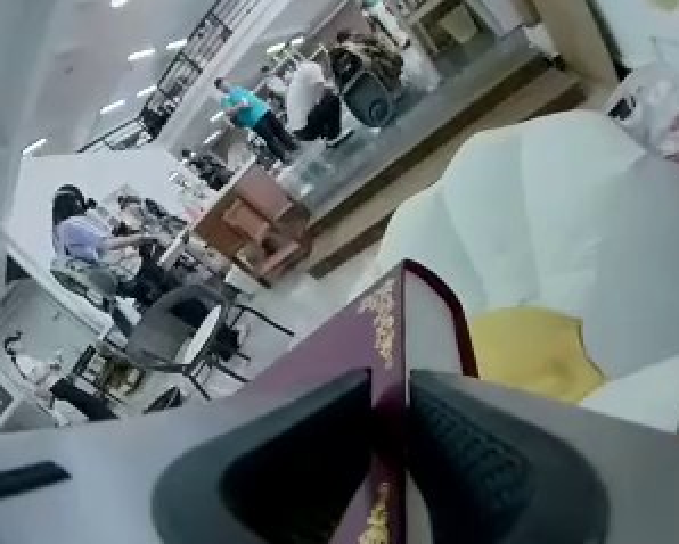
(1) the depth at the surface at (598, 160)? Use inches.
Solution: 16.7 inches
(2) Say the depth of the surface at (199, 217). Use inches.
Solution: 93.3 inches
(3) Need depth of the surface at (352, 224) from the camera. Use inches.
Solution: 81.1 inches
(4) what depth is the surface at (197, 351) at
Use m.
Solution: 1.583 meters
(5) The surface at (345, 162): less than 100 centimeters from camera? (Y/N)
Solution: N
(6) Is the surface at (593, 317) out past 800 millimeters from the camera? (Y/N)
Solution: N
